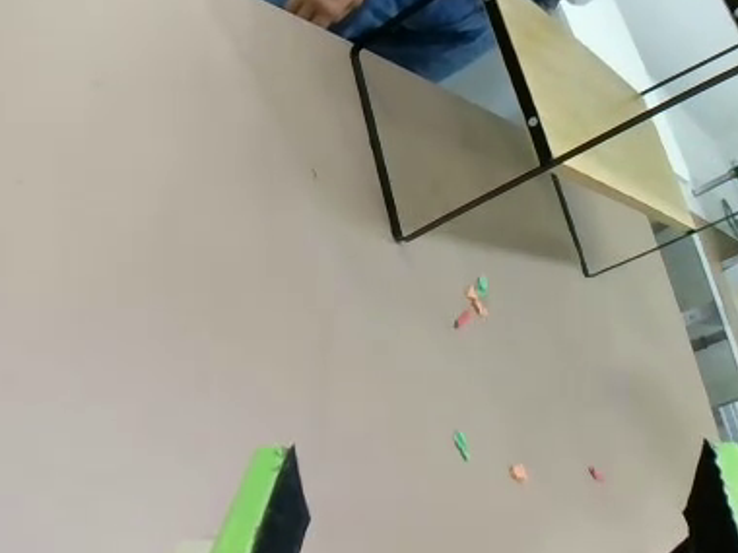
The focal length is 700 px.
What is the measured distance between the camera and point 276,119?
0.571 metres

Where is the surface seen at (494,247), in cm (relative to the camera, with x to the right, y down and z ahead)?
(14.1, -3.3, 78.4)

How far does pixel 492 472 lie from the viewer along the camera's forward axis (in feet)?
1.985

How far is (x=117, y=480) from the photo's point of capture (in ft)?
1.128

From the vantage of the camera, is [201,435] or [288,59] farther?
[288,59]

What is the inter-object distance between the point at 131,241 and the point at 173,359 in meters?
0.077

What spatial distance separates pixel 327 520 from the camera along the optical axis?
0.439 metres

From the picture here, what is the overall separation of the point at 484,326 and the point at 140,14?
435 mm

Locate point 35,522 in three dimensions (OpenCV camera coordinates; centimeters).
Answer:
(-16.4, 11.6, 30.0)

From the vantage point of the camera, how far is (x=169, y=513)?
359 millimetres

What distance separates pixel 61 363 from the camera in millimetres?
349

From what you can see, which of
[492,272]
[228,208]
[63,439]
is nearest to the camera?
[63,439]

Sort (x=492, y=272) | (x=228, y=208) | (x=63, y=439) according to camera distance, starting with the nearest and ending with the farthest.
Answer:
1. (x=63, y=439)
2. (x=228, y=208)
3. (x=492, y=272)

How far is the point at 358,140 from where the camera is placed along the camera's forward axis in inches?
25.55

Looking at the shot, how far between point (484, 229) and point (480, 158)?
0.111 meters

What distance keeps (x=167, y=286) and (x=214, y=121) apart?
151 millimetres

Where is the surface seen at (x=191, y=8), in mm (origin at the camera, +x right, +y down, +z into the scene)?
(-151, -218, 539)

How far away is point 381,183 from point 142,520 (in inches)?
15.59

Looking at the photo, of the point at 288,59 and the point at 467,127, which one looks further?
the point at 467,127

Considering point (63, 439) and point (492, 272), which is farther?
point (492, 272)

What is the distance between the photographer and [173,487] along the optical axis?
0.367 metres

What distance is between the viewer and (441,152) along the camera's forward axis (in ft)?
2.524

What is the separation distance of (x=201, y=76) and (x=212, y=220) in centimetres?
12.6
